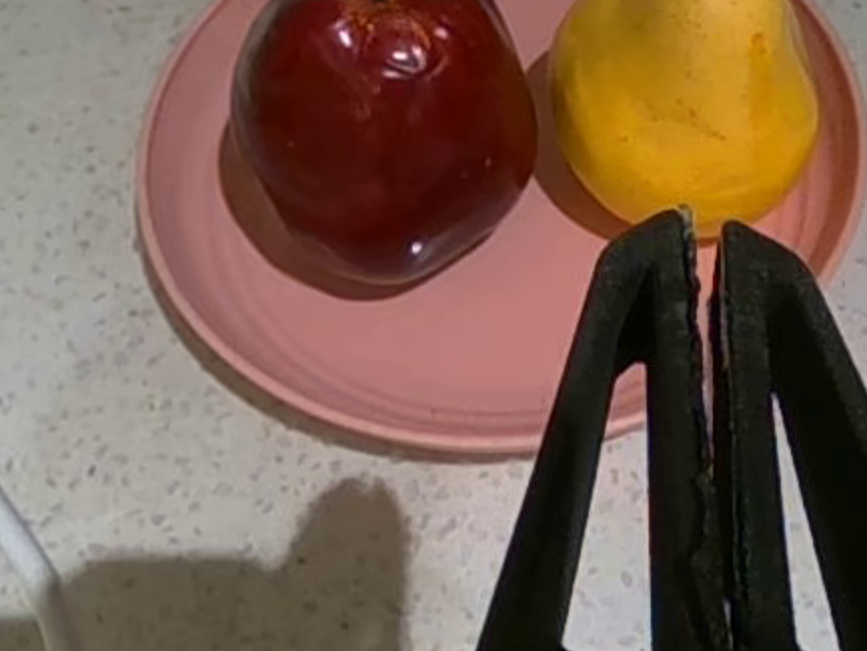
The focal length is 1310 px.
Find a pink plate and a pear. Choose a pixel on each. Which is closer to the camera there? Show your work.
Pink plate: at (477, 365), depth ≈ 35.1 cm
Pear: at (689, 75), depth ≈ 31.8 cm
Depths: 31.8 < 35.1
Answer: pear
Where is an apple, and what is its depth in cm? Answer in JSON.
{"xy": [379, 105], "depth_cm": 30.1}
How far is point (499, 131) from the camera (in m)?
0.32
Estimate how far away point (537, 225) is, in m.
0.37
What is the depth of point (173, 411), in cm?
35.0
